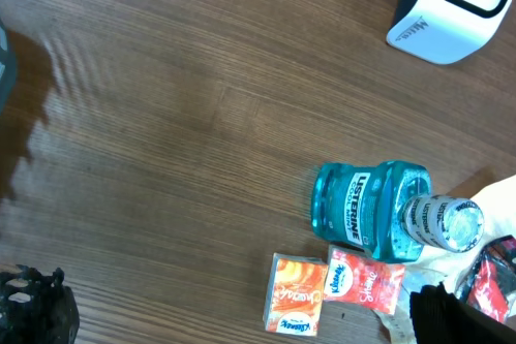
**What's the image-vertical offset of the white scanner at pixel (444, 29) from the gripper's line in the wrist camera? Answer in a sentence.**
Aligning the fingers with the white scanner at pixel (444, 29), as seen in the wrist camera, takes a vertical move of 68 millimeters up.

**fingertips to the white scanner at pixel (444, 29), forward component along the tool axis only? Answer in a sentence.**
In the pointing direction, the distance still to close between the jaws and the white scanner at pixel (444, 29) is 282 millimeters.

**How far apart are the jaw tips and the blue bottle at pixel (376, 211)? Answer in a sentence.**
The blue bottle at pixel (376, 211) is located 169 millimeters from the end effector's fingertips.

**Must the jaws be moved left so they line up with the white scanner at pixel (444, 29)? Write 1 for yes and 0 for no.**
0

